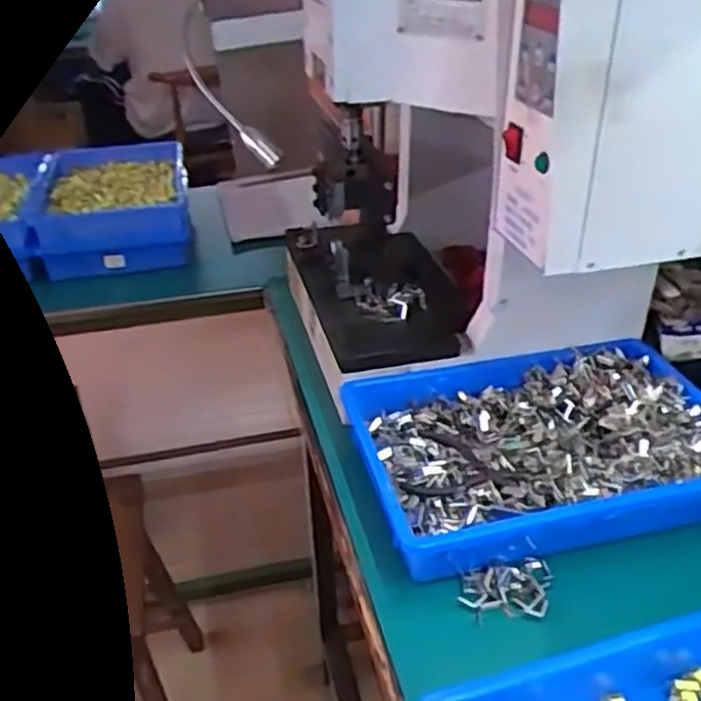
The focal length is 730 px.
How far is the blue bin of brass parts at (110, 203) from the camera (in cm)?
128.3
